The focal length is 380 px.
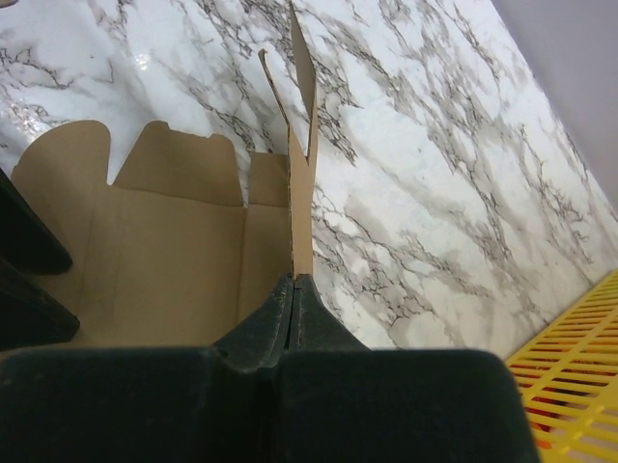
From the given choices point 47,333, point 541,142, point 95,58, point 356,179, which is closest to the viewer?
point 47,333

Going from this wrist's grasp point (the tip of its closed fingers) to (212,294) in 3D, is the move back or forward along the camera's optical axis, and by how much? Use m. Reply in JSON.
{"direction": "forward", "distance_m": 0.106}

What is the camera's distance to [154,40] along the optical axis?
270 millimetres

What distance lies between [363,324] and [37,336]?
0.720ft

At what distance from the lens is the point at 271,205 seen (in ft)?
0.94

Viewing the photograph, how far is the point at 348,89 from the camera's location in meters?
0.34

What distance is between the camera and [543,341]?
36.9 cm

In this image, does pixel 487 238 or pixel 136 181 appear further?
pixel 487 238

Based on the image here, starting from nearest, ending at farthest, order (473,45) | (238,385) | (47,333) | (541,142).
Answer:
1. (238,385)
2. (47,333)
3. (473,45)
4. (541,142)

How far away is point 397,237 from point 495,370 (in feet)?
1.03

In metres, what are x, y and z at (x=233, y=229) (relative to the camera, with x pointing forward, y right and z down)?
(0.271, -0.056, -0.003)

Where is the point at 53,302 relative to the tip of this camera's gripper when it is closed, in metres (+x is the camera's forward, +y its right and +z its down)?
(0.022, -0.112, 0.012)

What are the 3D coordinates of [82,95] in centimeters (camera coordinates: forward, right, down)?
(24.3, -14.8, -9.0)

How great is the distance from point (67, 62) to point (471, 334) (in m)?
0.39

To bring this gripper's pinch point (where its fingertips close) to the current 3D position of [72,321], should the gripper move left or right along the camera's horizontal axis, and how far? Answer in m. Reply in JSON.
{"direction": "left", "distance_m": 0.110}

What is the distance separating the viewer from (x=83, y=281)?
8.82 inches

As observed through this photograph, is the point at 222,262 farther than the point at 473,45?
No

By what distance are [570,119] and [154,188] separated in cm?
53.0

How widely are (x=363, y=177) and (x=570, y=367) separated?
0.748ft

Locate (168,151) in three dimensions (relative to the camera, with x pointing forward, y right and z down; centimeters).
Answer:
(25.9, -9.8, -5.6)

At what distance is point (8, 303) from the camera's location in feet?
0.48

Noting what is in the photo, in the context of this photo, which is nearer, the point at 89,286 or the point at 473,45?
the point at 89,286

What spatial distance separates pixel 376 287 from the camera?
1.053 ft

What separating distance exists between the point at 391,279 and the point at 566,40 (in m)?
0.39

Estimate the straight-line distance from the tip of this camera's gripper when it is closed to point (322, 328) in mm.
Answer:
59

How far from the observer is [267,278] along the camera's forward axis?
0.897 ft

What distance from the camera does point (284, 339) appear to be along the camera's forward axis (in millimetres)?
86
